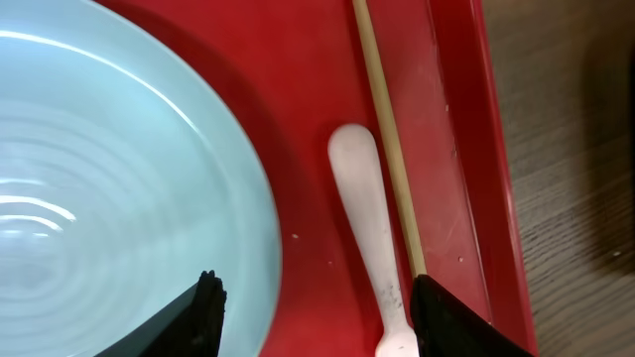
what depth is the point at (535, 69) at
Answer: 172 millimeters
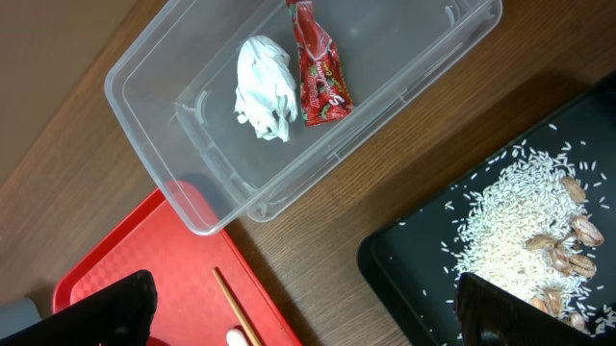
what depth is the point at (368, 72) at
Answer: 315 millimeters
